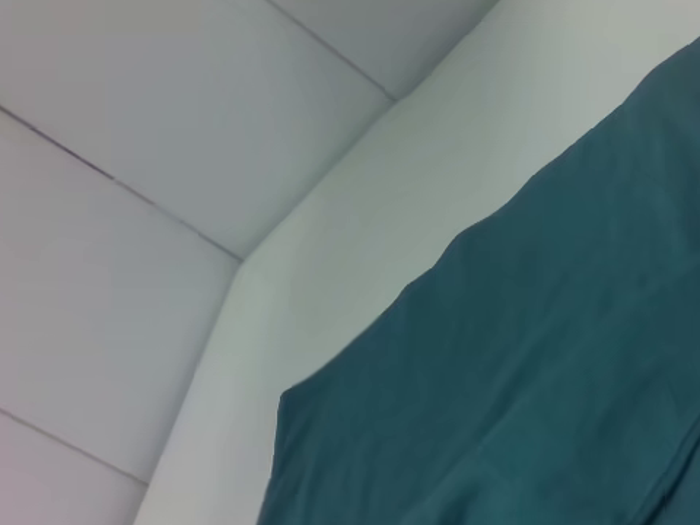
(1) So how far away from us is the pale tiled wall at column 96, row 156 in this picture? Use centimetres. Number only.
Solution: 120.7
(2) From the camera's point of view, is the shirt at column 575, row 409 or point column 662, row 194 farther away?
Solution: point column 662, row 194
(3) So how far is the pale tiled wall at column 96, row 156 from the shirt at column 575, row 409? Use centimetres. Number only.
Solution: 94.7
